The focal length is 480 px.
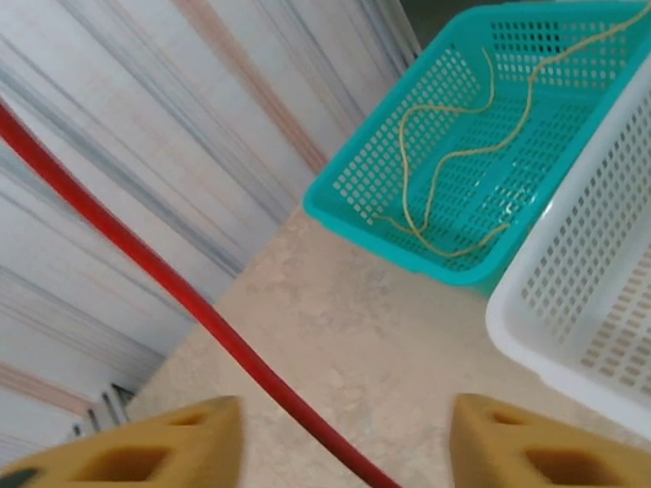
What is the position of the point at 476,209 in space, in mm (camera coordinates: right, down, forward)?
(175, -40, 553)

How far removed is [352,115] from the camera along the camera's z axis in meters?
0.833

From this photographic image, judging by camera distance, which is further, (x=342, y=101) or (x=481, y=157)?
(x=342, y=101)

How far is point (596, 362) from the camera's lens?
15.43 inches

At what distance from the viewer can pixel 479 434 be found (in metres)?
0.076

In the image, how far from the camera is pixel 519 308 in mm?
370

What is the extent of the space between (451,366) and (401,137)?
259 millimetres

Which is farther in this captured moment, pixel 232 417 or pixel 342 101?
pixel 342 101

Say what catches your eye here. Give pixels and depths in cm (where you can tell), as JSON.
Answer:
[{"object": "pale yellow cable", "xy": [414, 232]}, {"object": "teal basket", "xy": [358, 209], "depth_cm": 60.0}]

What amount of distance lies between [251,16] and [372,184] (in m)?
0.301

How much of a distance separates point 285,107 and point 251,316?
328mm

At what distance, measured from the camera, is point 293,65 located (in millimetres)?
738

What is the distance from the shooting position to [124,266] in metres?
0.695

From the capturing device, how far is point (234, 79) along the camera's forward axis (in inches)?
27.27

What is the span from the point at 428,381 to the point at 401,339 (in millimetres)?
59

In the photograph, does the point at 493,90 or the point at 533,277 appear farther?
the point at 493,90

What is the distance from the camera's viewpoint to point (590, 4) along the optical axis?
0.493 meters

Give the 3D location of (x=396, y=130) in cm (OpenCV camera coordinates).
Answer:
(9.0, -14.2, 60.2)
